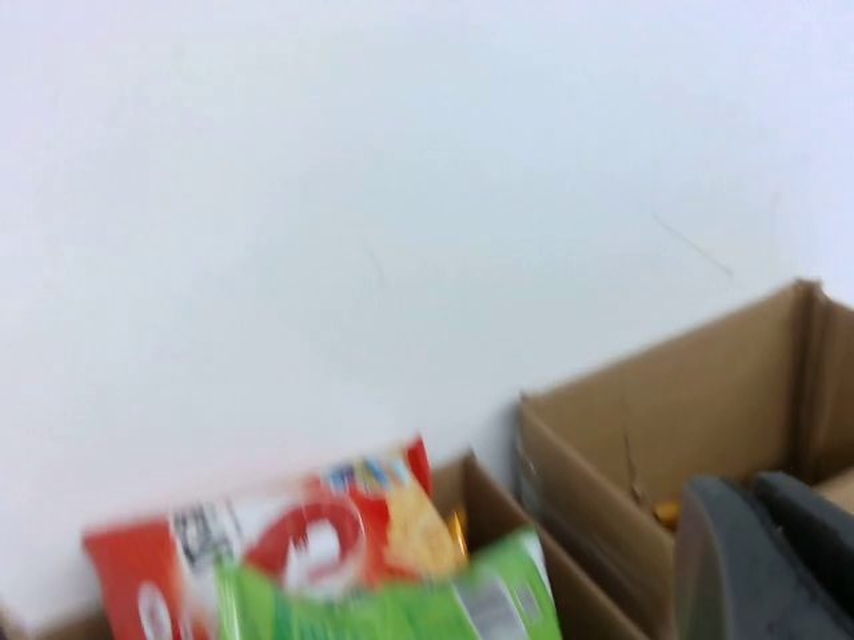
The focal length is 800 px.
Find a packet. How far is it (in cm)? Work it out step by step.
Pixel: (356, 523)
Opposite edges: (104, 600), (432, 506)
Size in the image = √((432 - 104)² + (600 - 506)²) = 341 px
Physical size ≈ 18.4 cm
Depth = focal length · physical size / size in the image = 800 · 18.4 / 341 = 43.2 cm
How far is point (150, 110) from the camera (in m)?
0.369
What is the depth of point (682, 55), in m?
0.524
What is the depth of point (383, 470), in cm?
49.3
